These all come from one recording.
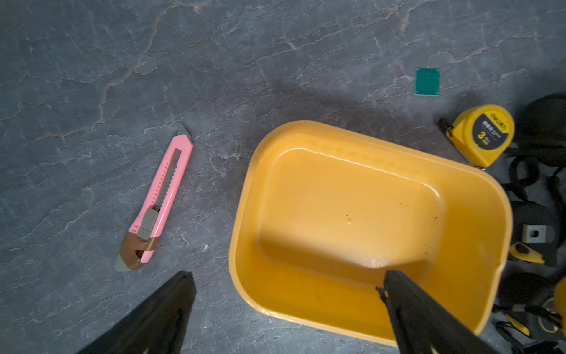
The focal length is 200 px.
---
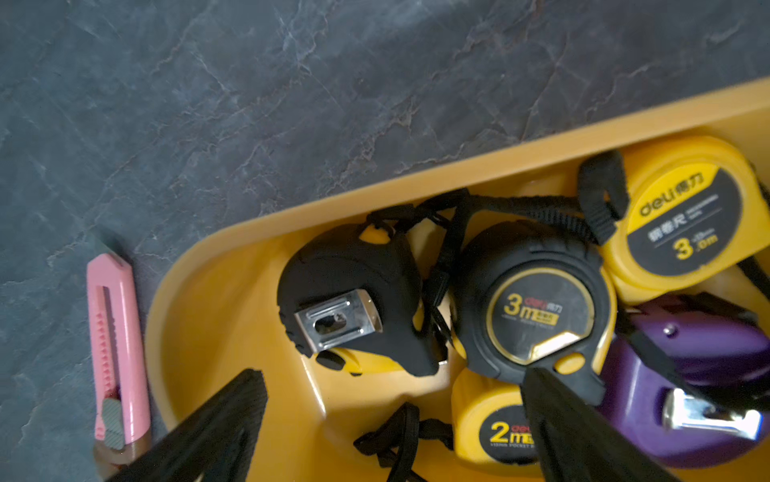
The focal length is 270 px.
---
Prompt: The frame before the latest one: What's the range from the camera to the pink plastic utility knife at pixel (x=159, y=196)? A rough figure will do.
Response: ~22 cm

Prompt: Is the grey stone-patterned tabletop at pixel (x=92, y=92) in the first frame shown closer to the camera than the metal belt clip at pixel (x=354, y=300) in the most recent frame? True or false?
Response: false

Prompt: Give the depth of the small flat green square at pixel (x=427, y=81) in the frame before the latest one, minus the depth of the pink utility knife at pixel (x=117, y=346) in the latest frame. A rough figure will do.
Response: 9 cm

